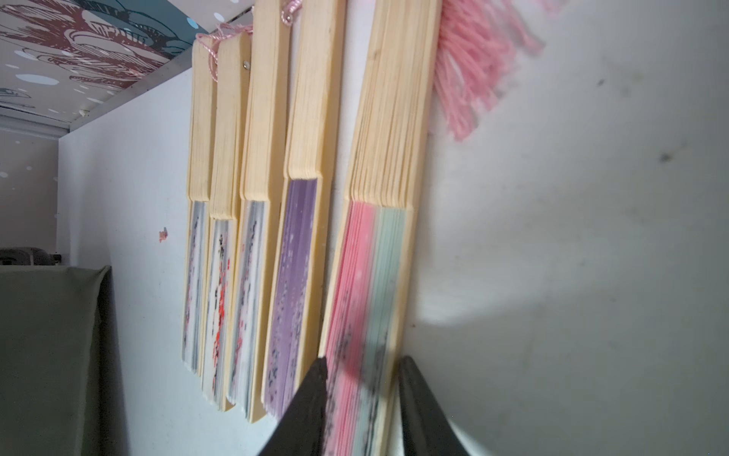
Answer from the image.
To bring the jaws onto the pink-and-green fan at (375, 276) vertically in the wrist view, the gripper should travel 1 in up.
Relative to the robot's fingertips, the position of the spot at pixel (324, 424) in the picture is lower.
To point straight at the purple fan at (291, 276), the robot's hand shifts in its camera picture up.
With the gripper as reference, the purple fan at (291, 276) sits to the left.
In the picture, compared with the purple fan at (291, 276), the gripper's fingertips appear lower.
